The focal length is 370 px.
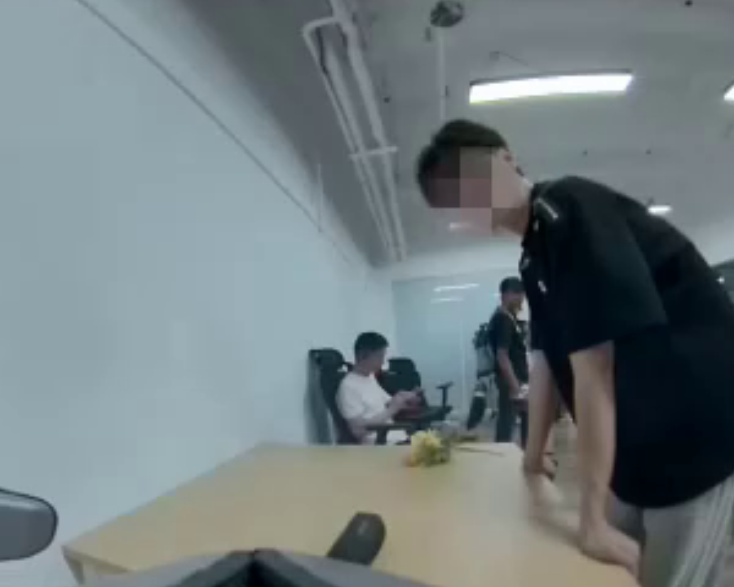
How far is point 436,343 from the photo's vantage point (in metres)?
5.64

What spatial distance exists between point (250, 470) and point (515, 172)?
109.9 centimetres

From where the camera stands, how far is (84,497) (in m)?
0.56

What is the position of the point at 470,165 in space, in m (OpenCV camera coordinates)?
(0.233, -0.282, 0.841)

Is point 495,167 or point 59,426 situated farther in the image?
point 495,167

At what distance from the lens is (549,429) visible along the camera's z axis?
93.8 cm

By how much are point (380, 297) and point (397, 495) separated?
4965mm

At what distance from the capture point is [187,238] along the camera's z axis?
115.8 centimetres

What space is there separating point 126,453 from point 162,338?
356 mm

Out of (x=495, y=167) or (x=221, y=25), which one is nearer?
(x=495, y=167)

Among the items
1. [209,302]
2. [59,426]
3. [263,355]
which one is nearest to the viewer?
[59,426]

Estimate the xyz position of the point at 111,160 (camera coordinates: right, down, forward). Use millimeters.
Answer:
(-658, -396, 838)

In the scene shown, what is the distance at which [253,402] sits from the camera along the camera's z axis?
145.0 cm

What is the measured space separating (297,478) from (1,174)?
3.504ft

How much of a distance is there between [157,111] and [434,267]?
5311 millimetres

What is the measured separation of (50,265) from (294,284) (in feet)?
5.28

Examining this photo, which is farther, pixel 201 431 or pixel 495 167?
pixel 201 431

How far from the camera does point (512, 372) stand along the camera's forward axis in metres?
2.90

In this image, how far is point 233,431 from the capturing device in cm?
125.9

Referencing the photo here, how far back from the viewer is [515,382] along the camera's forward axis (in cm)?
287.8

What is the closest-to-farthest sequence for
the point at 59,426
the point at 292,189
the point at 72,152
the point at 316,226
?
the point at 59,426 < the point at 72,152 < the point at 292,189 < the point at 316,226

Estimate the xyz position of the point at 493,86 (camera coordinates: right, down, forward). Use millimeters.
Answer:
(920, -1437, 2573)

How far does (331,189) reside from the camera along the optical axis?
11.989ft
